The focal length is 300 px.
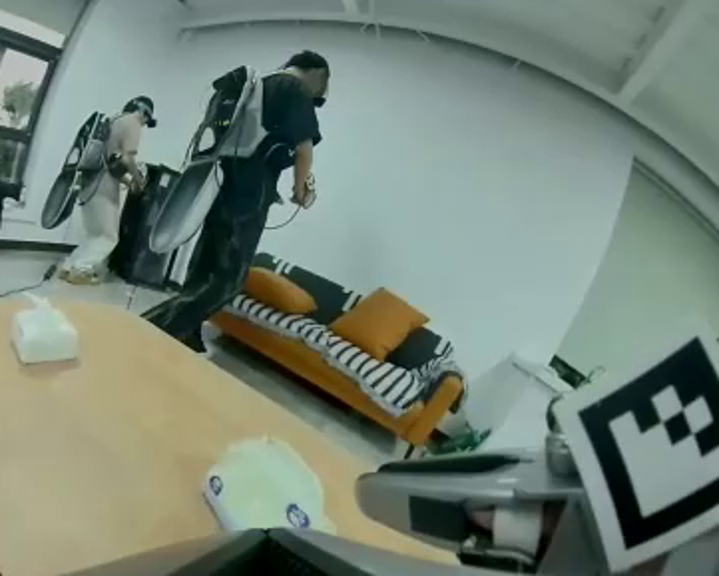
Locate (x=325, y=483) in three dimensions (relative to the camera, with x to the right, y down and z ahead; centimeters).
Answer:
(-3.3, 27.2, 36.8)

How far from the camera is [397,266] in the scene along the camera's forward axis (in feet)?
6.83

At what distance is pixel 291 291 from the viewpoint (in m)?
1.69

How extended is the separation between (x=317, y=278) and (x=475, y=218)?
42.37 inches

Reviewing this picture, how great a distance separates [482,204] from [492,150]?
1.211ft

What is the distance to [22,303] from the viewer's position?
0.37 m

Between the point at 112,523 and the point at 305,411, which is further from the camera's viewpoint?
the point at 305,411

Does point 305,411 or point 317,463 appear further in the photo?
point 305,411

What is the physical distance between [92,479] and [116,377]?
21.0 cm

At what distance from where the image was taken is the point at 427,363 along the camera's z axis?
72.62 inches

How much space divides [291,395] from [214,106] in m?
1.46

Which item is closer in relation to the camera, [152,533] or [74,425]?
[152,533]

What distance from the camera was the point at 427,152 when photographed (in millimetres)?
2088

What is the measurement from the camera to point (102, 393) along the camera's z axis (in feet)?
0.95

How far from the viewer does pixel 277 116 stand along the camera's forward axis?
1.16 metres

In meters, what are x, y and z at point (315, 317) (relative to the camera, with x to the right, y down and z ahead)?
(-0.277, 0.189, 1.967)

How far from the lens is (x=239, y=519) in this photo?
0.20m

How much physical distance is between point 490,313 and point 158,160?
10.082 ft

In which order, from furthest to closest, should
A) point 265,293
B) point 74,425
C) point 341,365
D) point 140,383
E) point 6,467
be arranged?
point 265,293 → point 341,365 → point 140,383 → point 74,425 → point 6,467

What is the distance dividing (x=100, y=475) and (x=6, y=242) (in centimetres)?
307.3

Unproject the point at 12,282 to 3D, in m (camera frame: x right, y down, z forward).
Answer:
(-2.102, -0.224, 1.126)

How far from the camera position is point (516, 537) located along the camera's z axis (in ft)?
0.33

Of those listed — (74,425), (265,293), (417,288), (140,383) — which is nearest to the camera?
(74,425)
